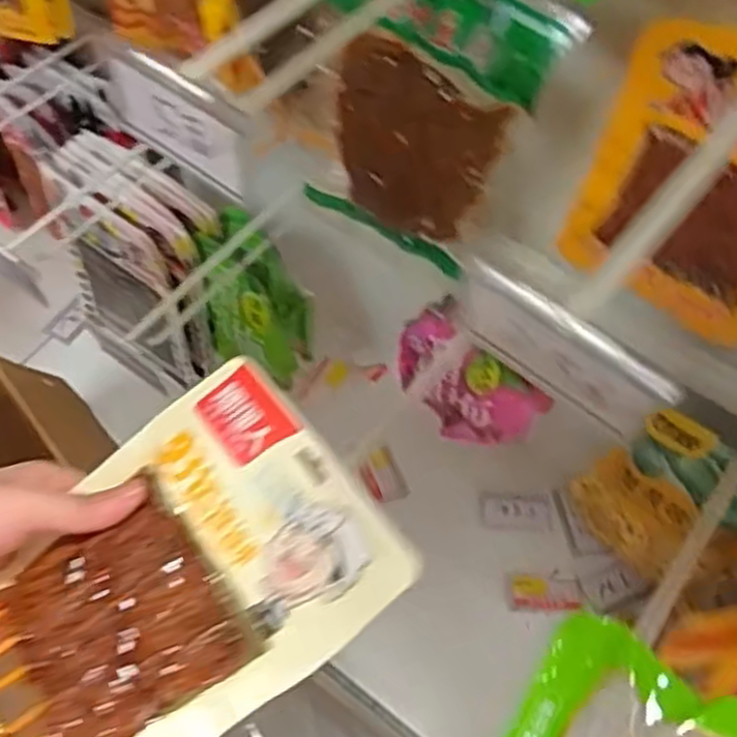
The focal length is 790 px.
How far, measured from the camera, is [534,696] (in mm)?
387

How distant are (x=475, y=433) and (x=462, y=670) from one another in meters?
0.26

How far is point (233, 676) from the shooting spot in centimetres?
35.1

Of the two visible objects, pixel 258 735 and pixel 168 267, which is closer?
pixel 168 267

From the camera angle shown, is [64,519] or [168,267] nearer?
[64,519]

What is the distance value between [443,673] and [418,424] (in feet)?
0.94

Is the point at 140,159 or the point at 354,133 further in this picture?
the point at 140,159

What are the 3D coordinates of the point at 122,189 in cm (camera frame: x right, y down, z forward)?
(-23.3, -16.6, 74.0)

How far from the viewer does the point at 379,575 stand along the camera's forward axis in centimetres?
35.8

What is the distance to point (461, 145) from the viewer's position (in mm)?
536

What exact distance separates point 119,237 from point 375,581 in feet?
1.68

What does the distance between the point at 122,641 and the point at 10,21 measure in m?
0.59

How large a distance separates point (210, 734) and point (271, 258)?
0.48 m

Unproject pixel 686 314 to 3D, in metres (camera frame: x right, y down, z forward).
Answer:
(0.216, -0.035, 0.580)

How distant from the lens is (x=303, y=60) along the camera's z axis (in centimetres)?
39.3

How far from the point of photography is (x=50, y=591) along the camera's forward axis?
391mm

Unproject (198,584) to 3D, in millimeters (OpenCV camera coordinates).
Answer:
(-85, 108, 380)

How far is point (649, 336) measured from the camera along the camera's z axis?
68.6 cm

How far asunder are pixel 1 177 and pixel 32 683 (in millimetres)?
895

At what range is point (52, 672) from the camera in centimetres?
36.1

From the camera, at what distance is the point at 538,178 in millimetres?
694

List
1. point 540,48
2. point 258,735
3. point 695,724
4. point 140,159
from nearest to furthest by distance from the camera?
point 695,724, point 540,48, point 140,159, point 258,735

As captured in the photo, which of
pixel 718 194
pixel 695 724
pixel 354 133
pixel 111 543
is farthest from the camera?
pixel 354 133
